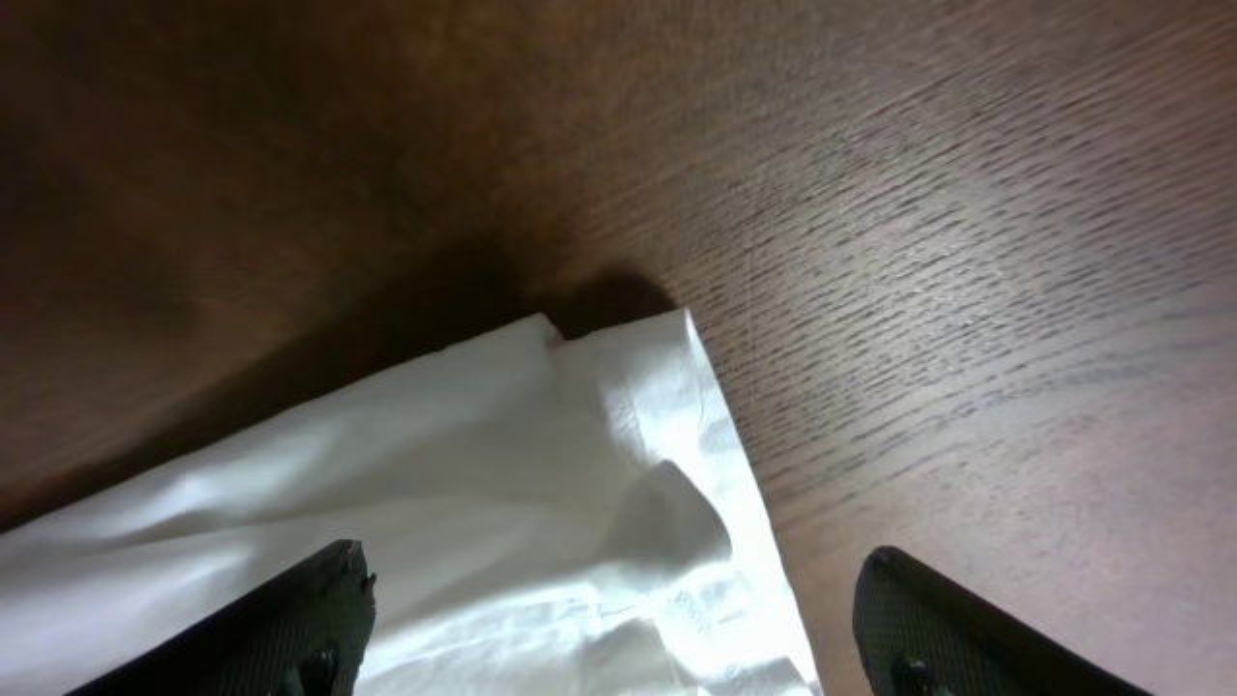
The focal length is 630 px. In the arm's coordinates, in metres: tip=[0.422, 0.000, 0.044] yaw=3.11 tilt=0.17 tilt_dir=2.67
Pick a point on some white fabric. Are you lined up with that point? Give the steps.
White fabric: at (526, 464)
Where the gripper would land: (581, 406)
Gap right in the image: about -0.013 m
Gap up in the image: about -0.014 m
Image right, in the arm's axes = (cos(yaw), sin(yaw)) = (cos(3.11), sin(3.11)) = (-1.000, 0.032)
Image up, in the arm's axes = (-sin(yaw), cos(yaw)) = (-0.032, -1.000)
Move = gap right * image right + gap up * image up = -0.013 * (-1.000, 0.032) + (-0.014) * (-0.032, -1.000) = (0.013, 0.014) m
New position = tip + move = (0.422, 0.000) + (0.013, 0.014) = (0.435, 0.014) m
Length of the move = sqrt(0.013^2 + 0.014^2) = 0.019 m
Lined up (within 0.02 m)? 0.019 < 0.02, so yes
